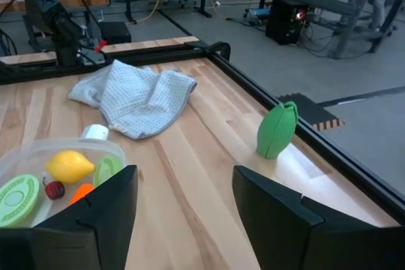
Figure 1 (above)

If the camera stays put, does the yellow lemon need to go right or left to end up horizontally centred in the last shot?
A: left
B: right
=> B: right
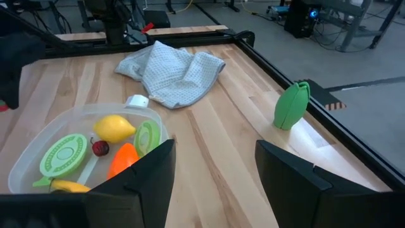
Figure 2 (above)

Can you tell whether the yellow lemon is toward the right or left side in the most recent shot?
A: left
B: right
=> A: left
